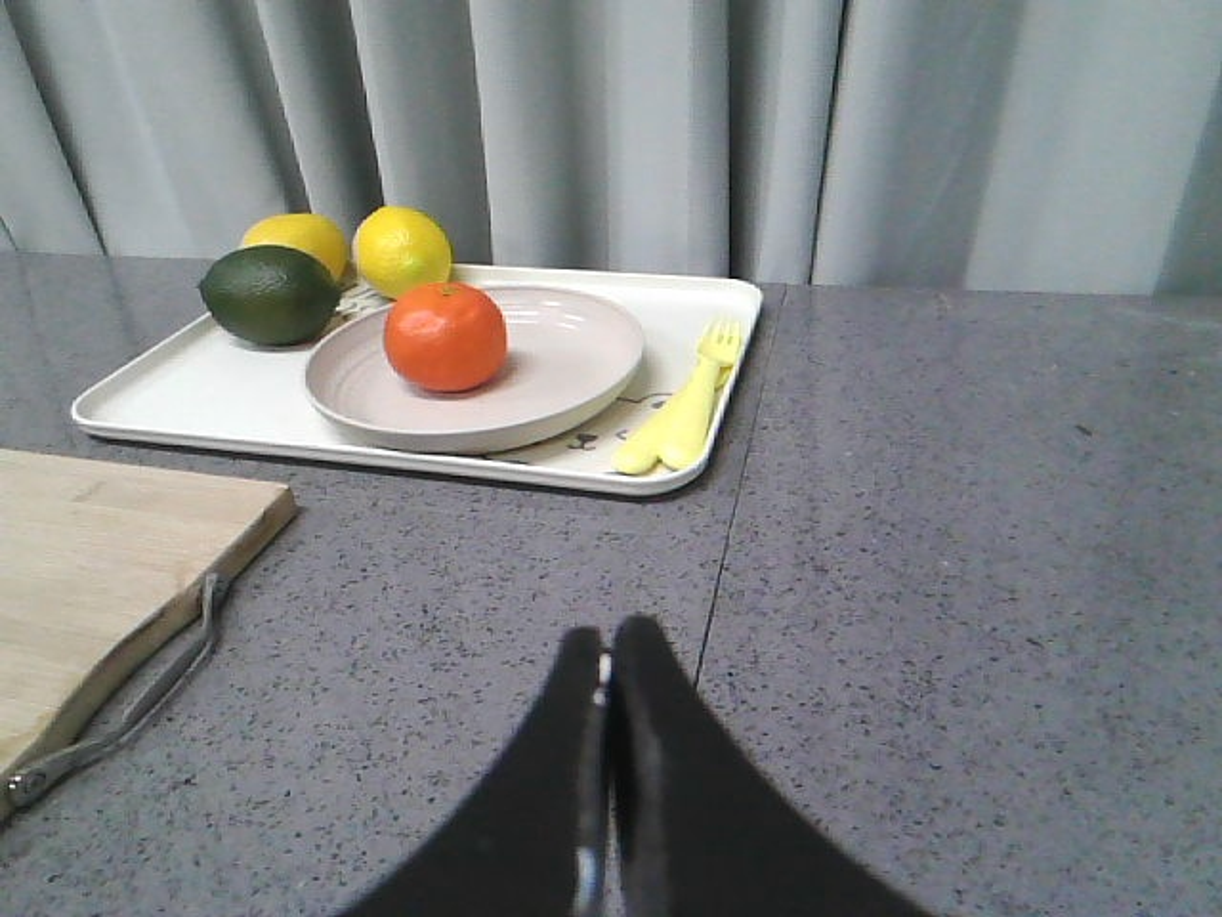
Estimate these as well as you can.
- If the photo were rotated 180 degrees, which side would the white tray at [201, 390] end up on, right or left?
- Right.
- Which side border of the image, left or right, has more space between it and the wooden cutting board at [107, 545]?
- Right.
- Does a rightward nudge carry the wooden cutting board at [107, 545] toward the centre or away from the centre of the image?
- Toward the centre.
